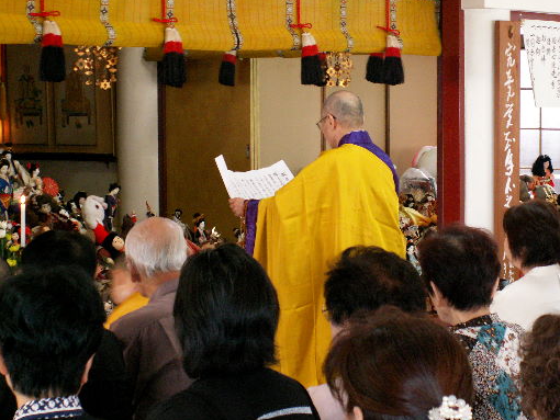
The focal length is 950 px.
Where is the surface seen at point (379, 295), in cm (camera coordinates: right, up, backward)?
(21, -18, -203)

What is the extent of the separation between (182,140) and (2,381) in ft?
23.5

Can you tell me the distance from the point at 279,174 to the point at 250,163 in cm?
402

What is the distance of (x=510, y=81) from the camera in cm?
537

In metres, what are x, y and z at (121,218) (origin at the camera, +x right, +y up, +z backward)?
(-1.54, -0.09, -9.20)

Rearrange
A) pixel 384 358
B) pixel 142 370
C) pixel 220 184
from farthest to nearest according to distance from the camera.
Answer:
pixel 220 184 → pixel 142 370 → pixel 384 358

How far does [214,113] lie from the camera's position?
8.69m

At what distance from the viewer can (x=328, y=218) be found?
4.15 meters

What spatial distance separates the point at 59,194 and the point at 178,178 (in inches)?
67.7

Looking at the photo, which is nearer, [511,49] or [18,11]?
[18,11]

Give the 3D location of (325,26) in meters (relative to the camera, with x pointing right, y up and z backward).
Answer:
(0.24, 0.95, -4.92)

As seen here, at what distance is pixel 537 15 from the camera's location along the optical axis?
5.42m

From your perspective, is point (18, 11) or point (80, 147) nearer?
point (18, 11)

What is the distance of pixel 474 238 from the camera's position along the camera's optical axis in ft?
7.29

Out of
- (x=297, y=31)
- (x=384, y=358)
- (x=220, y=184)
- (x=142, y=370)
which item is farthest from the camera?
(x=220, y=184)

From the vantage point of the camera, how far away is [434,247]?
221 centimetres

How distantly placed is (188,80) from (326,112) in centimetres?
491

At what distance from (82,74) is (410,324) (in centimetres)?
938

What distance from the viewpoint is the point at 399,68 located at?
505 cm

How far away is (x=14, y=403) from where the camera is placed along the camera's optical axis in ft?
6.39

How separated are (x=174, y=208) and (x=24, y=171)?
7.02ft

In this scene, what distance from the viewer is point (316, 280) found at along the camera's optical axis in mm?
4184
